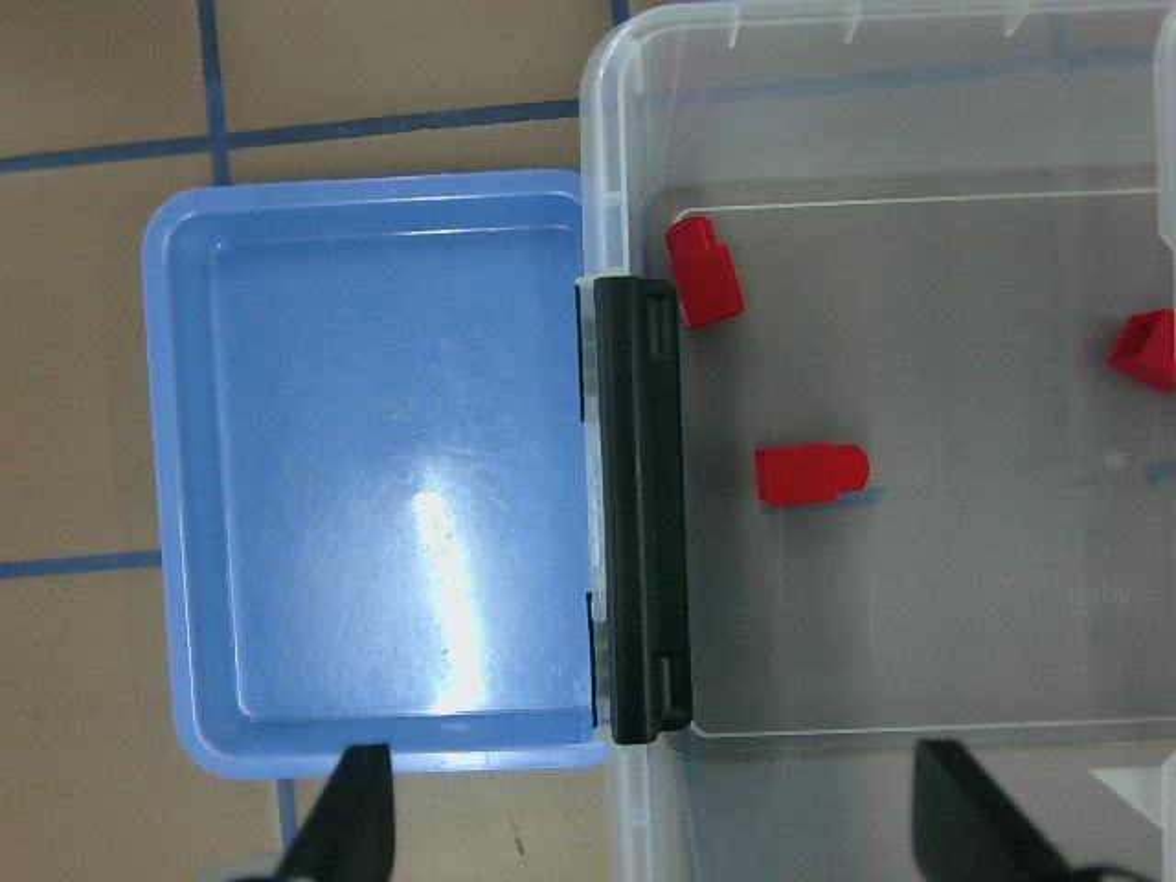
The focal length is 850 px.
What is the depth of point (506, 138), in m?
0.491
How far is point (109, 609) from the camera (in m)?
0.508
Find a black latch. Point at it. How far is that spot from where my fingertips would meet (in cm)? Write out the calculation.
Where the fingertips would meet: pixel (658, 750), depth ≈ 16.0 cm
Black latch: pixel (647, 662), depth ≈ 32.6 cm
Ahead = object depth - fingertip depth = 32.6 - 16.0 = 16.6 cm
Right of the fingertips ≈ 0.8 cm
Down from the fingertips ≈ 2.7 cm
Distance = sqrt(ahead^2 + right^2 + down^2) = sqrt(16.6^2 + 0.8^2 + 2.7^2) = 16.8 cm
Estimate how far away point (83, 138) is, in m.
0.498
